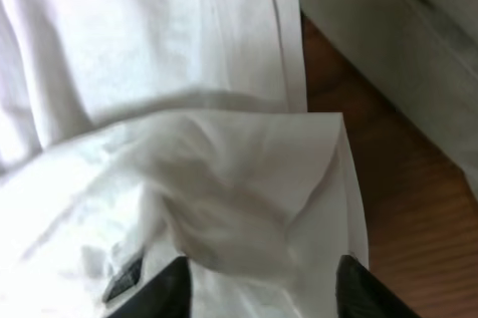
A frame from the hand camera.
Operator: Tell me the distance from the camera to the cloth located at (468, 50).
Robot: 5.0 inches
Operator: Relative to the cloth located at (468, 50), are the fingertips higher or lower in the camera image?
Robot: lower
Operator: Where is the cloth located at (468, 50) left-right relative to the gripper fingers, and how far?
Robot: 3.1 inches right
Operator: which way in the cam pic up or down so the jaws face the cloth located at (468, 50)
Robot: up
